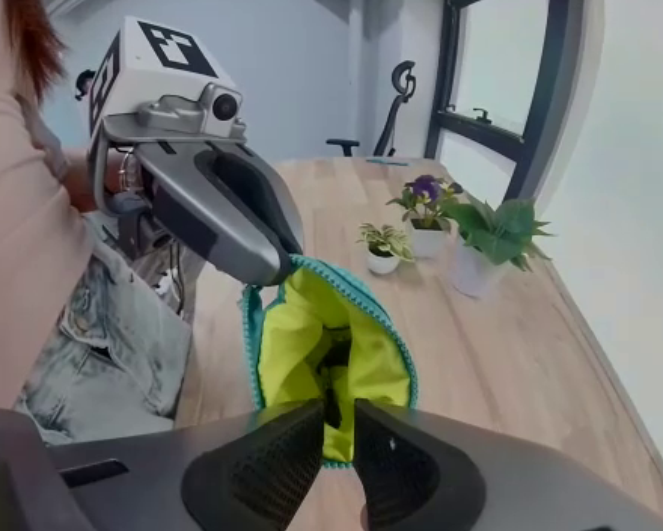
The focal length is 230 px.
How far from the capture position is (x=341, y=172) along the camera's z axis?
0.844 meters

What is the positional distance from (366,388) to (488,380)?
253 mm

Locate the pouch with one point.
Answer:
[330, 358]

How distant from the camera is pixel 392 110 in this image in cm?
108.5

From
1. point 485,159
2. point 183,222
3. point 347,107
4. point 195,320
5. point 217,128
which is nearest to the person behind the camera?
point 183,222

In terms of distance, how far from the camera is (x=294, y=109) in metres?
2.130

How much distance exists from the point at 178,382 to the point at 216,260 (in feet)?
0.834

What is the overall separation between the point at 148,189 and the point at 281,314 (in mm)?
108

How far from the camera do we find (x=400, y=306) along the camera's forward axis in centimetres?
34.7

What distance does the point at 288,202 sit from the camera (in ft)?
0.491

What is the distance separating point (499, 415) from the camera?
0.671 feet

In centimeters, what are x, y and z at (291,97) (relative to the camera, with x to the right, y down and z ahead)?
(-40.7, -171.4, 205.5)

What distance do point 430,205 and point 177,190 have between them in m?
0.367

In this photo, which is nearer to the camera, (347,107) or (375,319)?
(375,319)

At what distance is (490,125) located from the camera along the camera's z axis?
0.918 m

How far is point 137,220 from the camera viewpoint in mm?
132

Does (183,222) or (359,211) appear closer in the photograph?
(183,222)

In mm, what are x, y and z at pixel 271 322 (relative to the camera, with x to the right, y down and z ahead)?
(-30, 28, 110)
